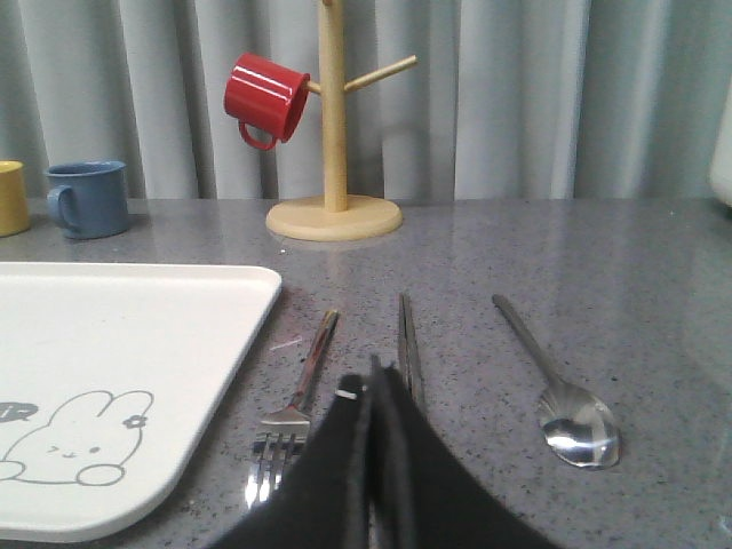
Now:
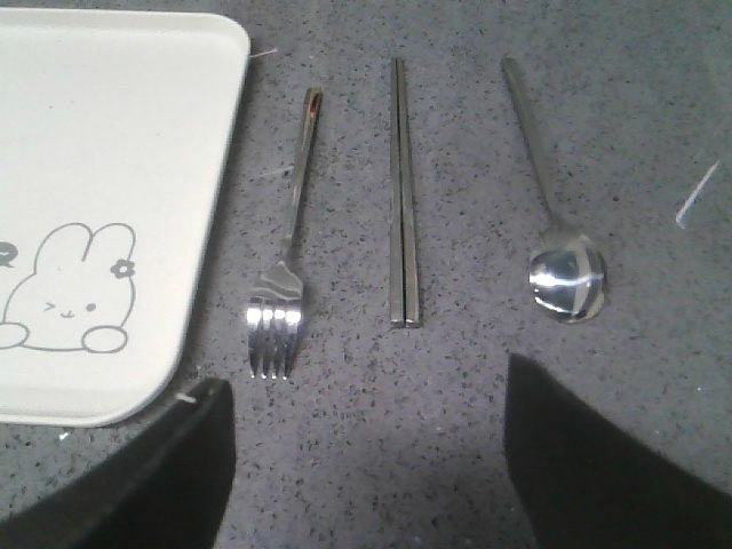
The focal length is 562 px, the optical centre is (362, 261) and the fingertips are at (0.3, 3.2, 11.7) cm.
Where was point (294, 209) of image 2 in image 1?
[308, 374]
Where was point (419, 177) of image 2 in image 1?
[425, 363]
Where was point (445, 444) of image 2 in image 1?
out of view
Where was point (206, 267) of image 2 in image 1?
[216, 422]
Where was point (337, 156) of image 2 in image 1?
[350, 349]
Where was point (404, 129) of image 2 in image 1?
[410, 333]
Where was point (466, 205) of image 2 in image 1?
[471, 381]
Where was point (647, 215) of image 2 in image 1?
[649, 390]
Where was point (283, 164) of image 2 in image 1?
[300, 354]
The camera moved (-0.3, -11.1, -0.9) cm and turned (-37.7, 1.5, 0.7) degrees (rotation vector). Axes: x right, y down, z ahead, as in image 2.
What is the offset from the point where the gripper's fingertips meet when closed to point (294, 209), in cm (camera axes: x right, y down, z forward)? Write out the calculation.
Match in image 1: (308, 374)
Lens distortion: small
With the camera's turn undone = (308, 374) rotated by (37.7, -1.5, -0.7) degrees = (286, -17)
Shift in y = -17 - 209 = -226 px
Pixels from centre = -17 - 261 = -278 px
Depth = (focal length × move down - pixels from centre × move ahead) / shift = (562 × (-11.1) - (-278) × (-0.9)) / (-226) = (-6238.2 - 250.2) / (-226) = -6488.4 / (-226) = 28.7 cm
Right of the camera = (x - centre x) × depth / focal length = (294 - 362) × 28.7 / 562 = -3.5 cm
Down from the camera = (y - centre y) × depth / focal length = (209 - 261) × 28.7 / 562 = -2.7 cm
From the fingertips = (right, down, depth) - fingertips = (-3.5, -2.7, 28.7) - (0.3, 3.2, 11.7) = (-3.8, -5.9, 17.0) cm
Between the fingers? no
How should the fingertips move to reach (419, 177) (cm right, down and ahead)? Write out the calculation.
Match in image 1: (425, 363)
Lens distortion: small
With the camera's turn undone = (425, 363) rotated by (37.7, -1.5, -0.7) degrees = (414, -31)
Shift in y = -31 - 177 = -208 px
Pixels from centre = -31 - 261 = -292 px
Depth = (focal length × move down - pixels from centre × move ahead) / shift = (562 × (-11.1) - (-292) × (-0.9)) / (-208) = (-6238.2 - 262.8) / (-208) = -6501 / (-208) = 31.3 cm
Right of the camera = (x - centre x) × depth / focal length = (419 - 362) × 31.3 / 562 = 3.2 cm
Down from the camera = (y - centre y) × depth / focal length = (177 - 261) × 31.3 / 562 = -4.7 cm
From the fingertips = (right, down, depth) - fingertips = (3.2, -4.7, 31.3) - (0.3, 3.2, 11.7) = (2.9, -7.9, 19.6) cm
Between the fingers? no
